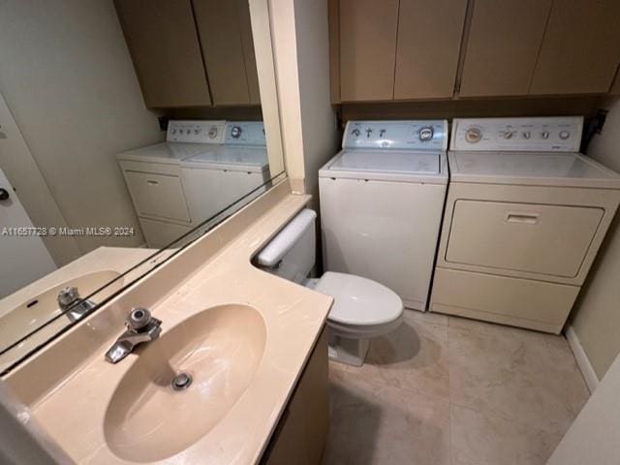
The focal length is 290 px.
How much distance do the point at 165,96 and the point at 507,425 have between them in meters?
2.12

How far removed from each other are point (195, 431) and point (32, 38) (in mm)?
1061

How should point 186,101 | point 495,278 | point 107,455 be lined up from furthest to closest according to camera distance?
point 495,278 > point 186,101 > point 107,455

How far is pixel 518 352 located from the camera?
1.67 m

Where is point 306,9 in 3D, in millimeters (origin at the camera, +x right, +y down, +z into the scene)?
(-16, -1064, 1368)

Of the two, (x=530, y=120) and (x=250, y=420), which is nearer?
(x=250, y=420)

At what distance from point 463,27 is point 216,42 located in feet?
4.22

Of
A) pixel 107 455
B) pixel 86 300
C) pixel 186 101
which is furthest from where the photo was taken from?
pixel 186 101

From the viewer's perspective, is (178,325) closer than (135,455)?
No

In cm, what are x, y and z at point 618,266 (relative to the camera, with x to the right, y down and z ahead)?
(146, 16, 136)

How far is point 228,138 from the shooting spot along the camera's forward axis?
1.57m

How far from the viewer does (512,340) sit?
174cm

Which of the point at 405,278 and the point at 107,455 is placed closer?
the point at 107,455

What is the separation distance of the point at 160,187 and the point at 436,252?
4.91 feet

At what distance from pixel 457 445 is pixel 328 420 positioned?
22.8 inches

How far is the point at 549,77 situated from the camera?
1.50 m

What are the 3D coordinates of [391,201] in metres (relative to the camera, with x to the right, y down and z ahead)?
(0.46, -0.17, 1.62)

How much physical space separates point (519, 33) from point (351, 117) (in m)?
1.06

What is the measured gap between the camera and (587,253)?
1.43 m

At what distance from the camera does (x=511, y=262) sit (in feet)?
5.18

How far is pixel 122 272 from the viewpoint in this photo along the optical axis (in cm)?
88

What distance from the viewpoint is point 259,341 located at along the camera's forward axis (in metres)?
0.85

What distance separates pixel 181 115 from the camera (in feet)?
4.37
